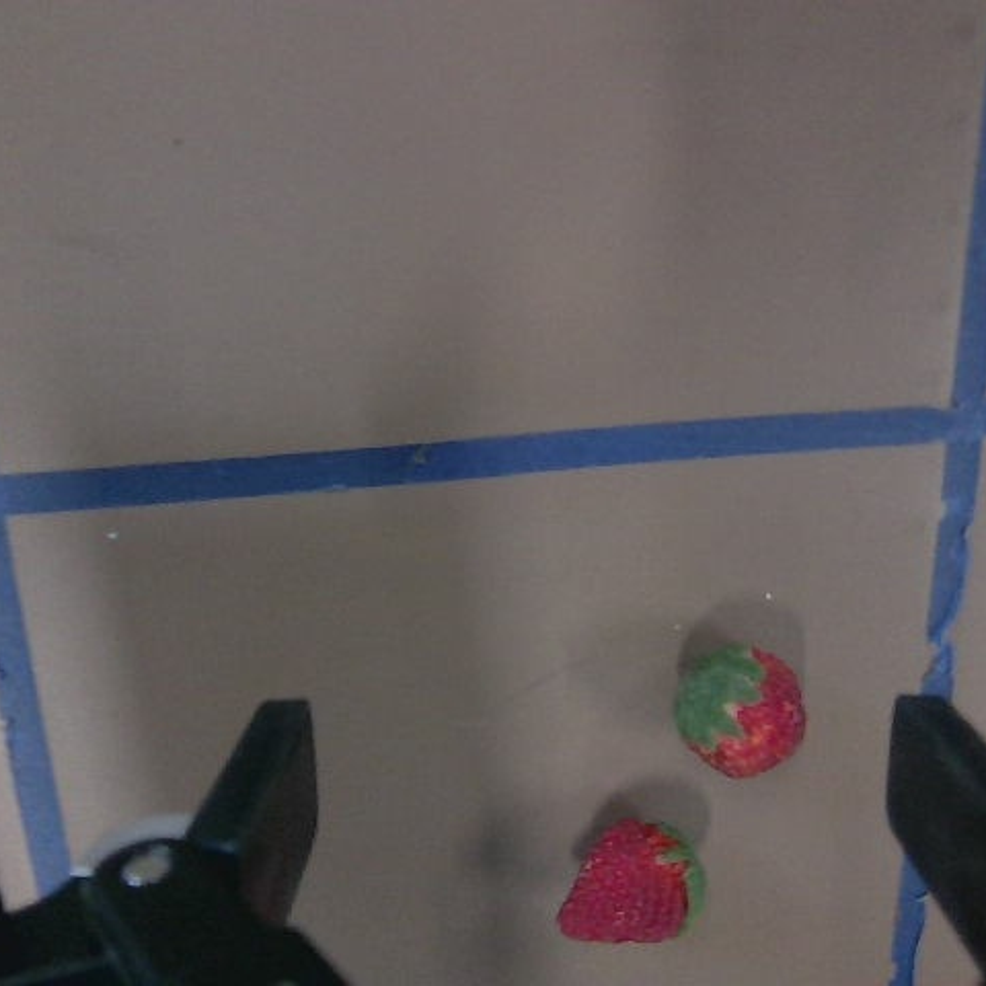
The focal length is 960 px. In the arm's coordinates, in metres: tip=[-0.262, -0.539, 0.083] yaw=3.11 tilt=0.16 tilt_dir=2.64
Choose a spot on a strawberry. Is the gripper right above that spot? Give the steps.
Strawberry: at (639, 888)
Where the gripper would land: (536, 557)
Error right in the image ≈ 0.022 m
Error up in the image ≈ -0.081 m
Image right, in the arm's axes = (cos(yaw), sin(yaw)) = (cos(3.11), sin(3.11)) = (-1.000, 0.032)
Image up, in the arm's axes = (-sin(yaw), cos(yaw)) = (-0.032, -1.000)
Move = error right · image right + error up · image up = 0.022 · (-1.000, 0.032) + (-0.081) · (-0.032, -1.000) = (-0.019, 0.082) m
New position = tip + move = (-0.262, -0.539) + (-0.019, 0.082) = (-0.281, -0.457) m
Distance to move = √((-0.019)² + 0.082²) = 0.084 m
Lined up (within 0.02 m)? 0.084 ≥ 0.02, so no
